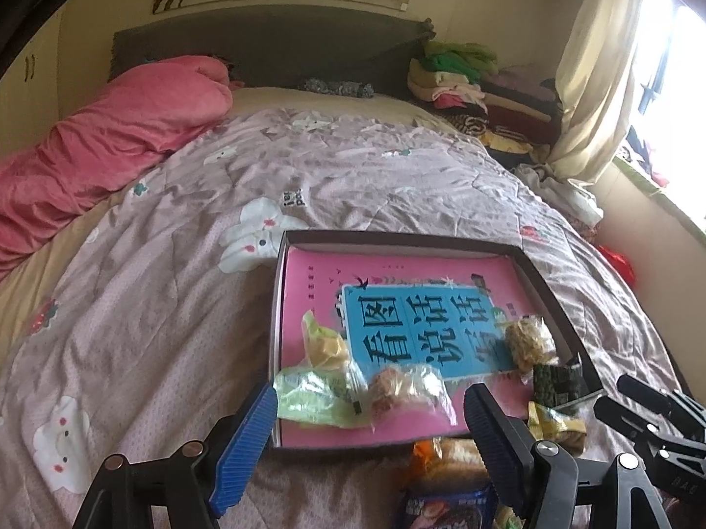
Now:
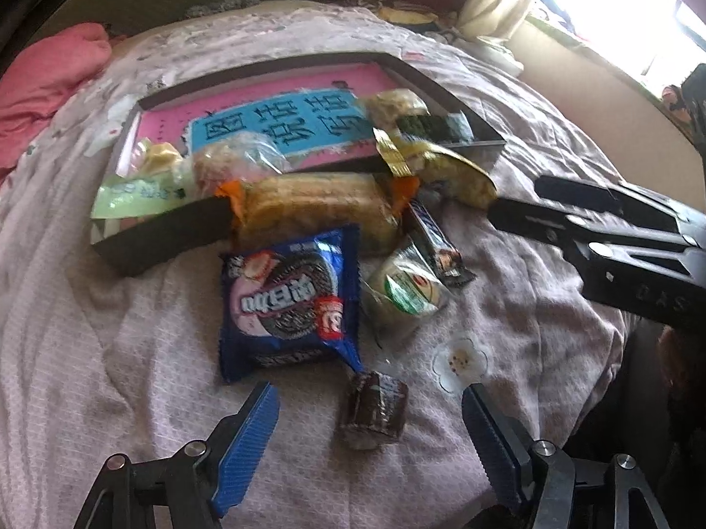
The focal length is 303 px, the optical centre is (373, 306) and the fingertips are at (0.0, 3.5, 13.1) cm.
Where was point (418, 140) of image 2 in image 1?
[553, 414]
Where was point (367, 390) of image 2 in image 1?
out of view
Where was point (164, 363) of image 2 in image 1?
out of view
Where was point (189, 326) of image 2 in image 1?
out of view
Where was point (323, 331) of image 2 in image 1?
out of view
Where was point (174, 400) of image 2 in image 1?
out of view
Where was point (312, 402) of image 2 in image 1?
out of view
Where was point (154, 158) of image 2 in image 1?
[330, 358]
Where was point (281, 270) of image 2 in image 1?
[449, 515]
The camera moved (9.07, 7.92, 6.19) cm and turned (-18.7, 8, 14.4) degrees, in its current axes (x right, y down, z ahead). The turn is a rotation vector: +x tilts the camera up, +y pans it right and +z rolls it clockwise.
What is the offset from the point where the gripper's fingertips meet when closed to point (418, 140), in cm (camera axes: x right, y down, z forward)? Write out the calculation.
Same point in image 1: (553, 414)
Lens distortion: too large to triangulate
Depth by eye ≈ 15.3 cm
Right of the camera ≈ 2.6 cm
Down from the camera ≈ -9.5 cm
From the fingertips = (right, down, depth) - fingertips = (2.6, -9.5, 15.3) - (0.0, 3.5, 13.1) = (2.6, -13.0, 2.2) cm
Between the fingers? no
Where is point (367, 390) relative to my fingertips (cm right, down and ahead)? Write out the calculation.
Same point in image 1: out of view, so can't triangulate
Depth by eye ≈ 12.8 cm
Right of the camera ≈ -0.2 cm
Down from the camera ≈ 3.7 cm
From the fingertips = (right, down, depth) - fingertips = (-0.2, 3.7, 12.8) - (0.0, 3.5, 13.1) = (-0.2, 0.2, -0.3) cm
Between the fingers? yes
